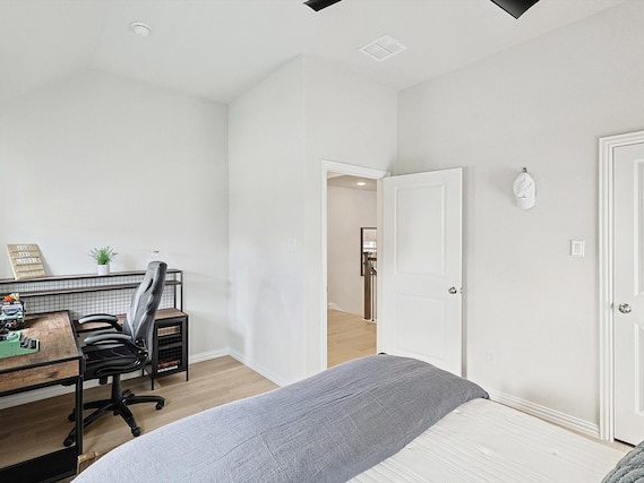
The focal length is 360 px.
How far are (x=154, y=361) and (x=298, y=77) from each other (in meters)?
2.83

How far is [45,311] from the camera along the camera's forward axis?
120 inches

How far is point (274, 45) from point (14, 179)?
7.84 feet

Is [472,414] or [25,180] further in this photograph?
[25,180]

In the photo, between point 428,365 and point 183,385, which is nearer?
point 428,365

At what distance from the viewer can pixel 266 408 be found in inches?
52.6

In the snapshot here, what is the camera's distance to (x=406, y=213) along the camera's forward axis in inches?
136

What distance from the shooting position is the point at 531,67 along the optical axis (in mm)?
2798

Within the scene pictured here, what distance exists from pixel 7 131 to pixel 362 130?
9.81ft

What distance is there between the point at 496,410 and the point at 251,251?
9.06 ft

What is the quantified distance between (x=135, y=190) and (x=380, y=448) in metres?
3.33

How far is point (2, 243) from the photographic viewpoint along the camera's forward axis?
9.61 ft

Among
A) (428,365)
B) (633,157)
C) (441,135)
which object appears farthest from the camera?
(441,135)

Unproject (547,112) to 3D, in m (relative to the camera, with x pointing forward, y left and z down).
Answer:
(2.72, -1.69, -0.97)

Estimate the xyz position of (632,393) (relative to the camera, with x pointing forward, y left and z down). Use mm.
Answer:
(2356, -2017, 987)

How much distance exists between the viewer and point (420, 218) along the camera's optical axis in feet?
11.0

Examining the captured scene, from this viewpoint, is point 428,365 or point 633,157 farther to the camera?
point 633,157

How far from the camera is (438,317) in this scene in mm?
3231

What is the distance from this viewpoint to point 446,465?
1.18 metres

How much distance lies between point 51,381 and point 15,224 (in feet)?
5.91

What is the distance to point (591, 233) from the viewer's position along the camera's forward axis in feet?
8.24

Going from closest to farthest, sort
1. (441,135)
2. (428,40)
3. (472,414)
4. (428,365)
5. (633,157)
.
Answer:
(472,414) → (428,365) → (633,157) → (428,40) → (441,135)

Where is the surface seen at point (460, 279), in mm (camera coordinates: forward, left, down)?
(3104, -1182, 329)
